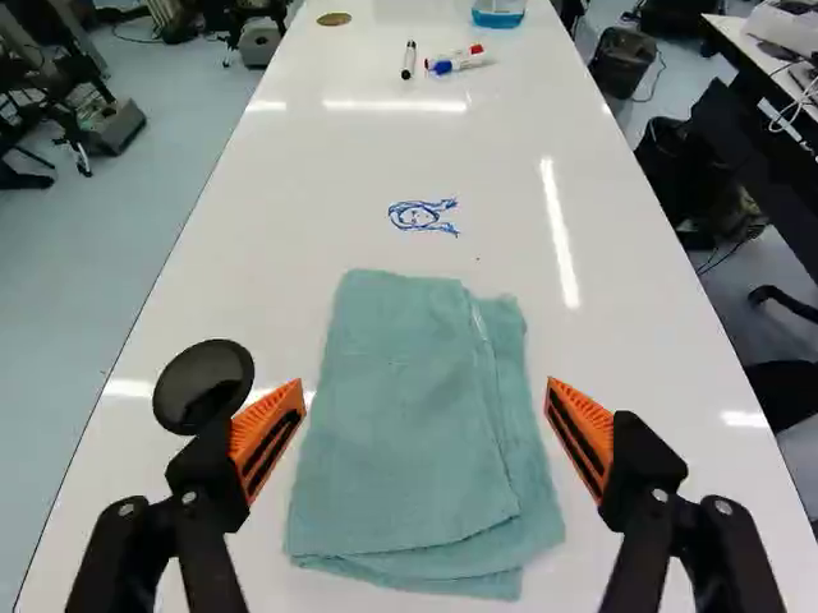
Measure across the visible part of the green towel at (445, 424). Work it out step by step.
Actual size ≈ 22.0 cm
Edge pixels: (412, 589), (472, 298)
Size in the image = √((472 - 412)² + (589 - 298)²) = 297 px
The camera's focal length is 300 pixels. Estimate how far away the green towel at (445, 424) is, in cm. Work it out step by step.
Depth = focal length · actual size / size in the image = 300 · 22.0 / 297 = 22.2 cm
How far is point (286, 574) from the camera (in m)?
0.188
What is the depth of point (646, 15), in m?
2.336
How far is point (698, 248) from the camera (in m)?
1.339
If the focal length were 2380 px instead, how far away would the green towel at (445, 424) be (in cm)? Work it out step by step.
Depth = focal length · actual size / size in the image = 2380 · 22.0 / 297 = 176.3 cm
